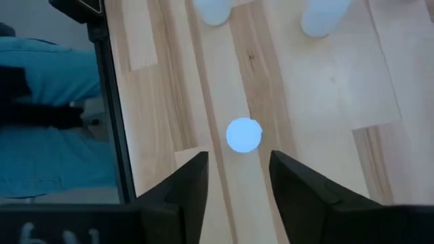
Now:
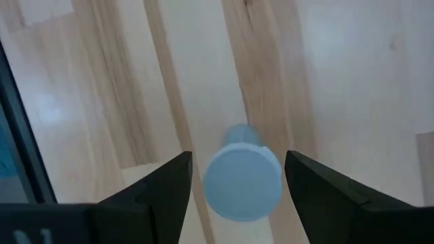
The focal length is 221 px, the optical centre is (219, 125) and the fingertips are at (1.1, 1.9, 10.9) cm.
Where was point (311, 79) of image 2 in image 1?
[288, 98]
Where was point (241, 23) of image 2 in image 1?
[248, 68]
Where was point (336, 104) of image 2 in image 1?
[303, 112]
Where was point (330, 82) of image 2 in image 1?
[299, 100]
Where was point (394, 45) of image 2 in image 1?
[334, 80]
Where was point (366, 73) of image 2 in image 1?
[320, 95]
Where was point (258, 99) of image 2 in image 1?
[257, 109]
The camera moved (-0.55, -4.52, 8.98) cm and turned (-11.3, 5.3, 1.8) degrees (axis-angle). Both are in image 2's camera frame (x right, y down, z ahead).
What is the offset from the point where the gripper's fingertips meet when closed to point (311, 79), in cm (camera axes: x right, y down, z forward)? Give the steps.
Same point in image 1: (288, 98)
Lens distortion: small
With the camera's turn undone = (288, 98) rotated by (11.3, -5.3, -1.8) degrees = (267, 51)
Shift in x = 267 − 311 = -44 px
Pixels from centre = 267 − 219 = 48 px
Depth = (focal length × move right − pixels from centre × move ahead) / shift = (221 × (-0.55) − 48 × 8.98) / (-44) = (-121.55 − 431.04) / (-44) = -552.59 / (-44) = 12.6 cm
Right of the camera = (x − centre x) × depth / focal length = (311 − 219) × 12.6 / 221 = 5.2 cm
Down from the camera = (y − centre y) × depth / focal length = (79 − 125) × 12.6 / 221 = -2.6 cm
Offset = (right, down, depth) − fingertips = (5.2, -2.6, 12.6) − (1.1, 1.9, 10.9) = (4.1, -4.5, 1.7) cm
Between the fingers? no
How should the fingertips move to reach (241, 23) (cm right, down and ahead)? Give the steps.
Same point in image 1: (248, 68)
Lens distortion: small
With the camera's turn undone = (248, 68) rotated by (11.3, -5.3, -1.8) degrees = (226, 18)
Shift in x = 226 − 241 = -15 px
Pixels from centre = 226 − 219 = 7 px
Depth = (focal length × move right − pixels from centre × move ahead) / shift = (221 × (-0.55) − 7 × 8.98) / (-15) = (-121.55 − 62.86) / (-15) = -184.41 / (-15) = 12.3 cm
Right of the camera = (x − centre x) × depth / focal length = (241 − 219) × 12.3 / 221 = 1.2 cm
Down from the camera = (y − centre y) × depth / focal length = (23 − 125) × 12.3 / 221 = -5.7 cm
Offset = (right, down, depth) − fingertips = (1.2, -5.7, 12.3) − (1.1, 1.9, 10.9) = (0.1, -7.6, 1.4) cm
Between the fingers? no
